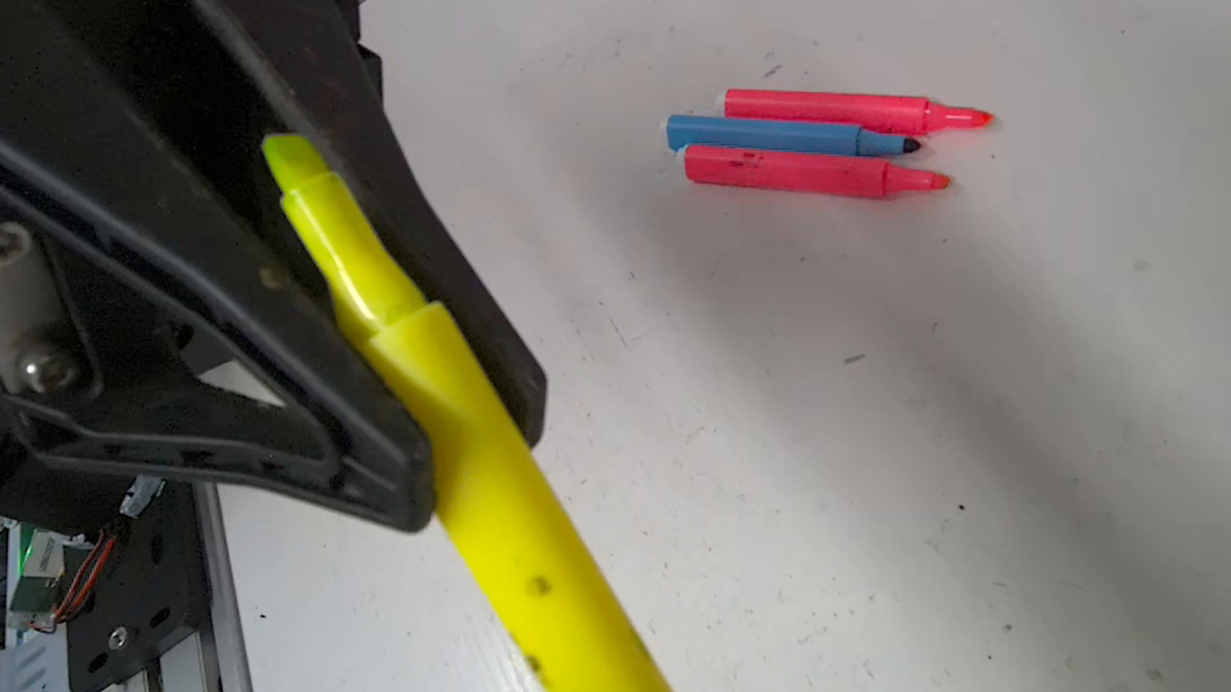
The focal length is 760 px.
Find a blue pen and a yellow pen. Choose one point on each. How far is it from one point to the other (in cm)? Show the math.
Blue pen: at (773, 136), depth ≈ 34.0 cm
Yellow pen: at (573, 620), depth ≈ 9.6 cm
Gap in the image plane ≈ 14.5 cm
Depth gap = 34.0 - 9.6 = 24.4 cm
Straight-line distance = √(gap in the image plane² + depth gap²) = √(14.5² + 24.4²) = 28.4 cm
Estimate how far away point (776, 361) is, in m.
0.310
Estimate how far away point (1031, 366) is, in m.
0.276
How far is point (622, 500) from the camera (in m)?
0.307
